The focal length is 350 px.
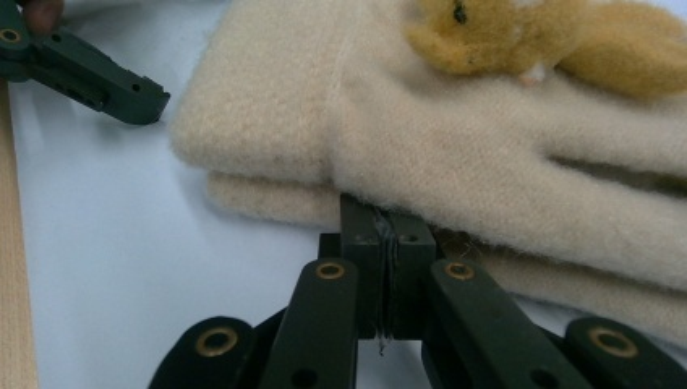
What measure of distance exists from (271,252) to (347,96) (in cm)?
5.8

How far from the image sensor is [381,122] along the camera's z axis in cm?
10.3

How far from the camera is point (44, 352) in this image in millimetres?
107

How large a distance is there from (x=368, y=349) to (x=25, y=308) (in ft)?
0.376

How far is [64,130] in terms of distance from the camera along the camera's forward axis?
155 mm

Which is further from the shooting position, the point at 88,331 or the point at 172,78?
the point at 172,78

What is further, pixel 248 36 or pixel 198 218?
pixel 198 218

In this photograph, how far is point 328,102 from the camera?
10.0 centimetres

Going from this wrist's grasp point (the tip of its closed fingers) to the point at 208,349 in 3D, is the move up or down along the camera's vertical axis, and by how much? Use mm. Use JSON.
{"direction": "down", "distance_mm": 17}

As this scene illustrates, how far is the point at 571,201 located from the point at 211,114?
0.104 metres

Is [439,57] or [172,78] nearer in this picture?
[439,57]

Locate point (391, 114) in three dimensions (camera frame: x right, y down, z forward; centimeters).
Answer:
(1.3, -2.1, 9.4)

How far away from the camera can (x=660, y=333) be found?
0.276 feet

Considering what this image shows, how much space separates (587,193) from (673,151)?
0.102 ft

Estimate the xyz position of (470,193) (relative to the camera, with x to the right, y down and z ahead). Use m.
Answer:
(0.029, 0.000, 0.080)

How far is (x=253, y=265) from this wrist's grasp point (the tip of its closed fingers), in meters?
0.042

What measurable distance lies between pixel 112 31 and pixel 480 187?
0.211m

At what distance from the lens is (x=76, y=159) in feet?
0.478

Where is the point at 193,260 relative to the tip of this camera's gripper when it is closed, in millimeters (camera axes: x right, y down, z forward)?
(-60, 16, 7)

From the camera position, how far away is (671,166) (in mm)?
93

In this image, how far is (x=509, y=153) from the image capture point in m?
0.098

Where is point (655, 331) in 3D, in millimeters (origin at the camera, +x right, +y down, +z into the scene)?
(75, 33, 84)

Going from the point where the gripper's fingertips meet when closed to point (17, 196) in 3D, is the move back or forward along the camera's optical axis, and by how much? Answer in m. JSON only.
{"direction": "forward", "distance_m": 0.026}

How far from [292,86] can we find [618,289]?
0.098 m

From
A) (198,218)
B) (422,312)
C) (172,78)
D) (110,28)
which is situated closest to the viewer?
(422,312)

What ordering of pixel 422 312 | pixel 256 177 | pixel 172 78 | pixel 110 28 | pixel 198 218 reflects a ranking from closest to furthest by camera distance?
pixel 422 312, pixel 256 177, pixel 198 218, pixel 172 78, pixel 110 28

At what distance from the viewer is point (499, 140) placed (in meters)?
0.100
